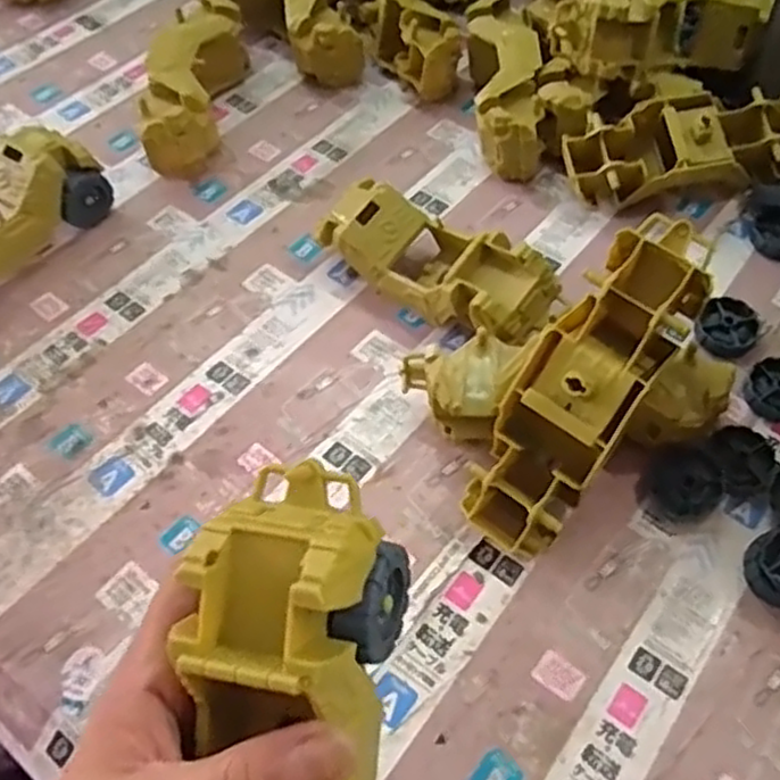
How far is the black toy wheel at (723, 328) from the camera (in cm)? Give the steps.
Opposite edges: (694, 328), (760, 328)
Physical size ≈ 4.1 cm
Size in pixels = 760 - 694 = 66 px
Focal length ≈ 790 px
Depth = focal length · physical size / size in pixels = 790 · 4.1 / 66 = 49.1 cm
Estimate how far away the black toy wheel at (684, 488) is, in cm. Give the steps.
Opposite edges: (635, 489), (723, 489)
Physical size ≈ 4.7 cm
Size in pixels = 723 - 635 = 88 px
Depth = focal length · physical size / size in pixels = 790 · 4.7 / 88 = 42.2 cm
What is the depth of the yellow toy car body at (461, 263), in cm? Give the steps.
Opposite edges: (325, 217), (550, 314)
Physical size ≈ 14.6 cm
Size in pixels = √((550 - 325)² + (314 - 217)²) = 245 px
Depth = focal length · physical size / size in pixels = 790 · 14.6 / 245 = 47.1 cm
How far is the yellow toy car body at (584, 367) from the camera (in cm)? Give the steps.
Opposite edges: (701, 234), (500, 549)
Physical size ≈ 18.5 cm
Size in pixels = √((701 - 500)² + (549 - 234)²) = 374 px
Depth = focal length · physical size / size in pixels = 790 · 18.5 / 374 = 39.1 cm
